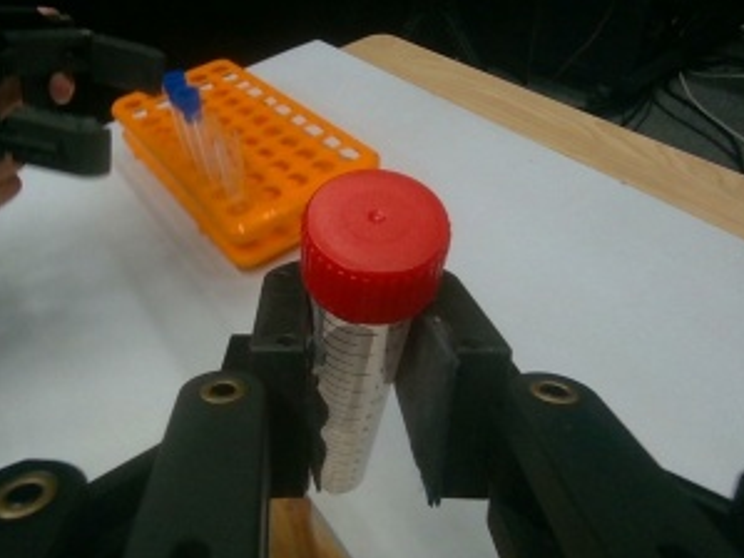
Query: quick depth q: does the red cap located at x=374, y=232 need to go farther from the cam or closer to the cam to get to the orange rack located at x=297, y=150?
Result: farther
Query: Is the red cap located at x=374, y=232 narrow enough for the robot's fingers, which open to 4 centimetres? True or false?
Result: true
